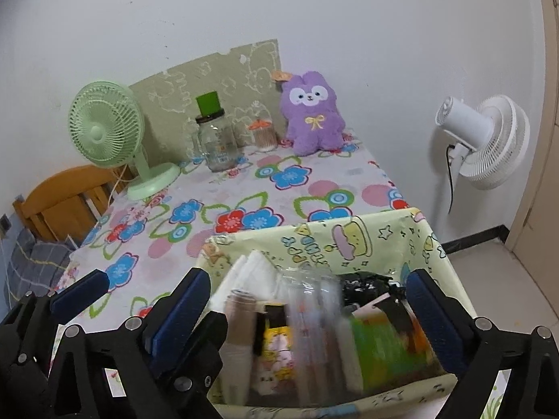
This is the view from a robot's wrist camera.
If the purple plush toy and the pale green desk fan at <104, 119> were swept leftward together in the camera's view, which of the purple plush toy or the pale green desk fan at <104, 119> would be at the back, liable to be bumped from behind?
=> the purple plush toy
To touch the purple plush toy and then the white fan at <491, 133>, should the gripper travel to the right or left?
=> right
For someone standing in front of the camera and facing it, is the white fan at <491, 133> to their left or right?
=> left
